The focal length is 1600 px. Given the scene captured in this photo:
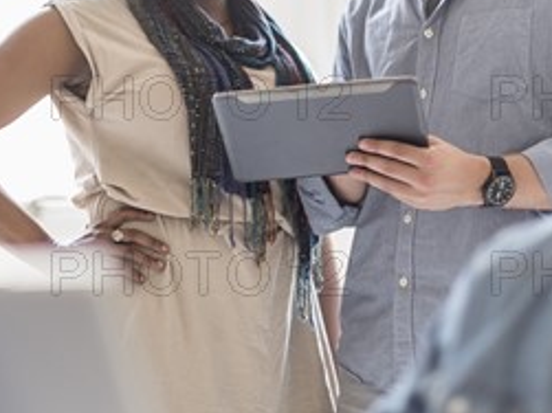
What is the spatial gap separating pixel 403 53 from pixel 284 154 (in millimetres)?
324

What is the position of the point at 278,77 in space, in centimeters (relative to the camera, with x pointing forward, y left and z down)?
(228, 0, -18)

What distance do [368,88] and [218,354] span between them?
435 mm

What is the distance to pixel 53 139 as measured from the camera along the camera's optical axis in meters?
3.47

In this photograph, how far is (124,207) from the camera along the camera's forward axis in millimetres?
2197

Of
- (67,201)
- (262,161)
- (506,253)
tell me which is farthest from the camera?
(67,201)

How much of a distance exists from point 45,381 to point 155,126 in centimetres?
132

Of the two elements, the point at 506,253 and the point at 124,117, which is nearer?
the point at 506,253

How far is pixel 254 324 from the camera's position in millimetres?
2166

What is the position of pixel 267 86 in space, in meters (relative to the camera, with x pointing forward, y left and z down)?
(2.26, 0.01, -0.17)

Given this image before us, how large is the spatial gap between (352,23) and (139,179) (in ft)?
1.48

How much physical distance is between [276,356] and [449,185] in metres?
0.35

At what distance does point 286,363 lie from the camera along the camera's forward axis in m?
2.20

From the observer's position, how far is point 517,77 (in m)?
2.17

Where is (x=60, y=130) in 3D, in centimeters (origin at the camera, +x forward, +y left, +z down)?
(348, 47, -17)

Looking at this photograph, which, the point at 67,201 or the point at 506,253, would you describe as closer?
the point at 506,253

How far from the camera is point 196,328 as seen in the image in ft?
7.07

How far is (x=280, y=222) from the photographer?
224 centimetres

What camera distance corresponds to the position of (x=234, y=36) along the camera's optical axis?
2286 mm

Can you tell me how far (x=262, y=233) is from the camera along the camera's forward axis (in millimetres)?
2197

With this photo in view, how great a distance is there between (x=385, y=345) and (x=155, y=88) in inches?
18.8

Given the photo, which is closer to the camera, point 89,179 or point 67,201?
point 89,179

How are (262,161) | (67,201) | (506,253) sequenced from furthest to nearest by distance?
(67,201)
(262,161)
(506,253)
